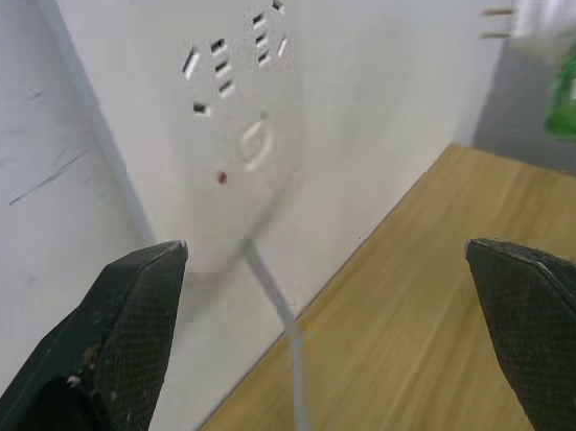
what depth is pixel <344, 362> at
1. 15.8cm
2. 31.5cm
2.
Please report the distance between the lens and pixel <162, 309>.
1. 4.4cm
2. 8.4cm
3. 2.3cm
2.
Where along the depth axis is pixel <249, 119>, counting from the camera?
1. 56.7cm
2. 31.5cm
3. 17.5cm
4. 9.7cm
3.
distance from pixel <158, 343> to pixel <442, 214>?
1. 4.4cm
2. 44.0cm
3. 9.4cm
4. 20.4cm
2.
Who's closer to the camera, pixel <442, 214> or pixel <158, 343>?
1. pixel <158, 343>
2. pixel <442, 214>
1.
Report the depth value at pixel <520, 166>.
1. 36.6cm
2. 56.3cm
2.
